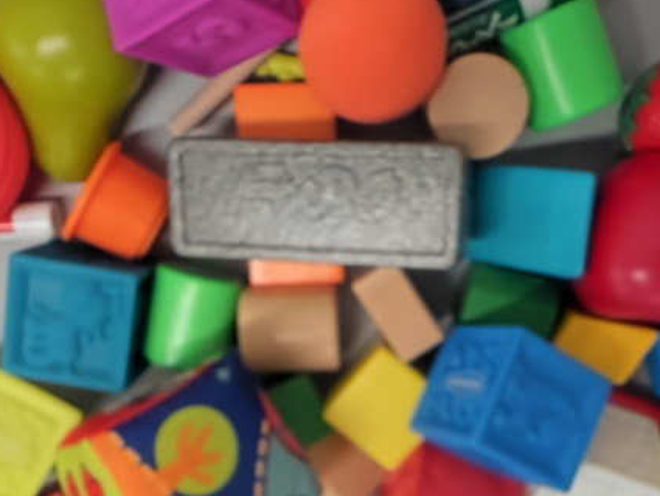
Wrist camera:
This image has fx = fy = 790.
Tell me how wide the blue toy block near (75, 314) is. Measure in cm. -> 5.6 cm.
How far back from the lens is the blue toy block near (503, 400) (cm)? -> 31.7 cm.
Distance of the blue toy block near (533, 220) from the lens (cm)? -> 34.0 cm.
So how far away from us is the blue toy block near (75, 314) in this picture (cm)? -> 34.8 cm.
